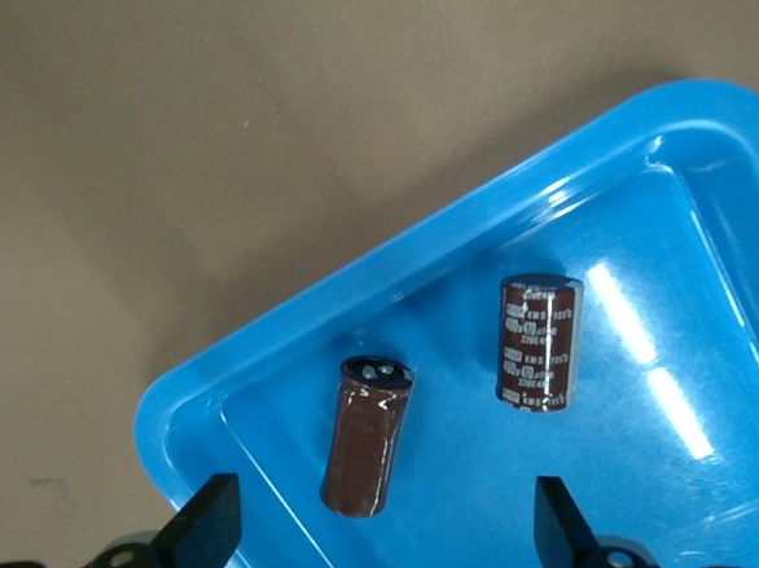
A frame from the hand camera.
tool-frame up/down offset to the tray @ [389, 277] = 0.075 m up
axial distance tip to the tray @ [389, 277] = 0.010 m
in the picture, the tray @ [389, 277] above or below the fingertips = above
